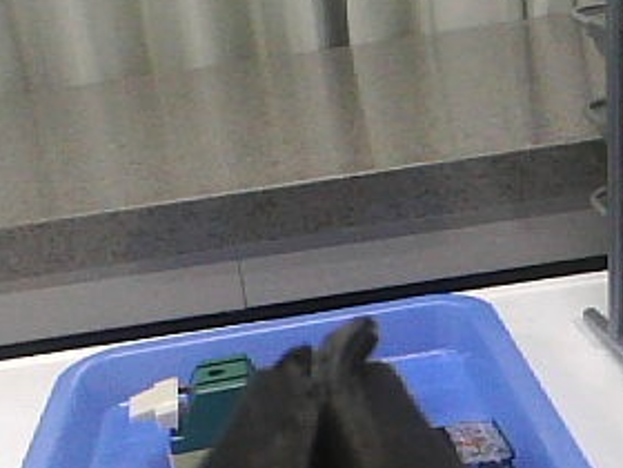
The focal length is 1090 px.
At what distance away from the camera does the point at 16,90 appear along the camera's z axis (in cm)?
134.1

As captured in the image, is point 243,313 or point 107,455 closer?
point 107,455

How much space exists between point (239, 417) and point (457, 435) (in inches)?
16.35

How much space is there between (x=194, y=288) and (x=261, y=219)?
0.07 meters

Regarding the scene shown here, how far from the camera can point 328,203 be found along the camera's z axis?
29.40 inches

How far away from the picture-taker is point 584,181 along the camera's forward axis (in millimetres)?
745

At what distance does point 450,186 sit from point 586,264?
11.5cm

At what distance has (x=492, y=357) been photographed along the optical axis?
1.953ft

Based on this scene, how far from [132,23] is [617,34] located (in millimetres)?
888

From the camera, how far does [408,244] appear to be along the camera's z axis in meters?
0.76

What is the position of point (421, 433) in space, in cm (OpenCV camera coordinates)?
(1.0, 1.8, 10.2)

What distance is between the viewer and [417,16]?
4.279 ft

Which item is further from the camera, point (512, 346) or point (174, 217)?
point (174, 217)

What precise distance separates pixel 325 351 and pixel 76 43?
1.22 metres

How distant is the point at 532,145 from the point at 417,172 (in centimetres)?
8.1

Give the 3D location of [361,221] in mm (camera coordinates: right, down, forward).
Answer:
(35, -9, 753)

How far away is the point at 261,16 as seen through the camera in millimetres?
1318

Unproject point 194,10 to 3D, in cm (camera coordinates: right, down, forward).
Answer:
(-13.8, -26.4, 127.8)

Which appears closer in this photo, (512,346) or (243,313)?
(512,346)

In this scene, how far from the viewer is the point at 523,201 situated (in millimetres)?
750

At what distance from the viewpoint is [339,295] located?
2.540 feet
